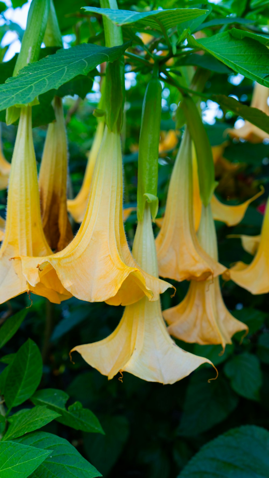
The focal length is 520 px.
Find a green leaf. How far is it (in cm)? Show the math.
Pixel: (148, 17)
Edges: (83, 8), (206, 12)
Size in pixels = sqrt((206 - 83)**2 + (12 - 8)**2) = 123 px
Real size ~ 11.6 cm
Distance = focal length * real size / size in pixels = 520 * 11.6 / 123 = 49.0 cm
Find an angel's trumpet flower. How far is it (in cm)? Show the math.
Pixel: (100, 244)
Edges: (94, 301), (106, 126)
Size in pixels = sqrt((106 - 94)**2 + (301 - 126)**2) = 175 px
Real size ~ 17.7 cm
Distance = focal length * real size / size in pixels = 520 * 17.7 / 175 = 52.6 cm
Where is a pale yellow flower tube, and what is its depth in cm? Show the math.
Pixel: (141, 331)
Edges: (141, 377), (145, 205)
Size in pixels = sqrt((145 - 141)**2 + (377 - 205)**2) = 172 px
Real size ~ 18.7 cm
Distance = focal length * real size / size in pixels = 520 * 18.7 / 172 = 56.5 cm
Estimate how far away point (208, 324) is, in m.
0.655
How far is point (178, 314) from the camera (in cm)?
68.2
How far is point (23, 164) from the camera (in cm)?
57.7
